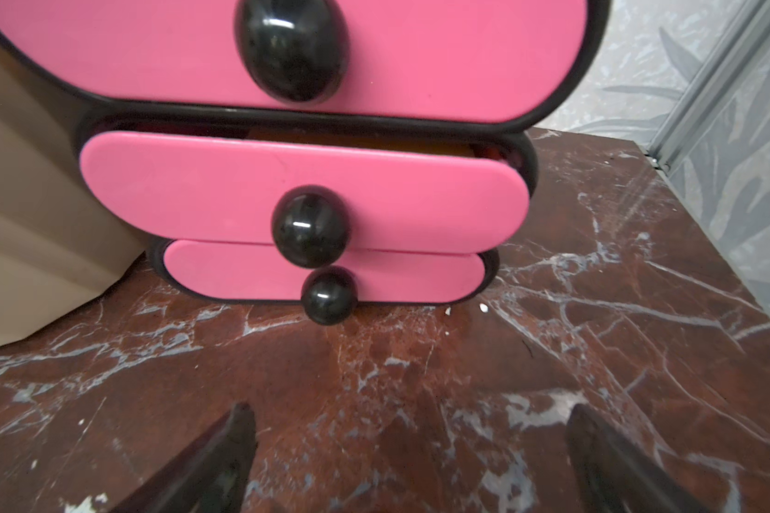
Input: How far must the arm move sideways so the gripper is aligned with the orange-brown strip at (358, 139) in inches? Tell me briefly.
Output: 0.8in left, approximately.
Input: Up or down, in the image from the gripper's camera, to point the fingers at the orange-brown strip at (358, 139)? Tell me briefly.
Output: The gripper should go up.
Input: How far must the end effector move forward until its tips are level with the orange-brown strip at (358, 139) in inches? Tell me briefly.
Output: 2.3in.
